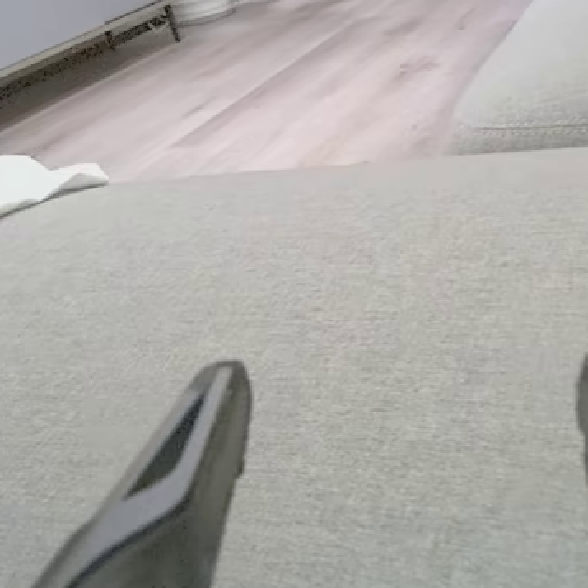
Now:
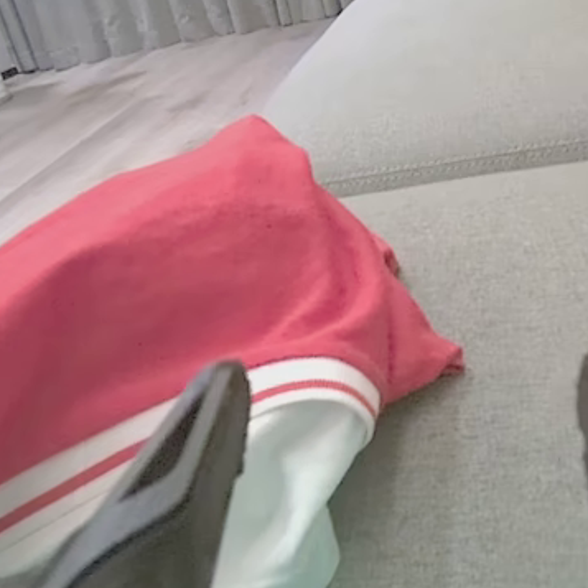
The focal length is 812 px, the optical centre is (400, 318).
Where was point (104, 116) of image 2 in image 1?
[320, 35]
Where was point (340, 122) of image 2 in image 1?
out of view
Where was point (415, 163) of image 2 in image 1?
out of view
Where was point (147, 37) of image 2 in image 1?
out of view
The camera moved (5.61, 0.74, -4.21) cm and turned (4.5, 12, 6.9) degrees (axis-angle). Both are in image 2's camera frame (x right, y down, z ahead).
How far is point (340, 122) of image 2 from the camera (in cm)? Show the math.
Same point in image 1: out of view, so can't triangulate
Depth ~ 72.3 cm
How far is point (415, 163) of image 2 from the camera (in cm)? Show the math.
Same point in image 1: out of view, so can't triangulate
Depth ~ 65.9 cm
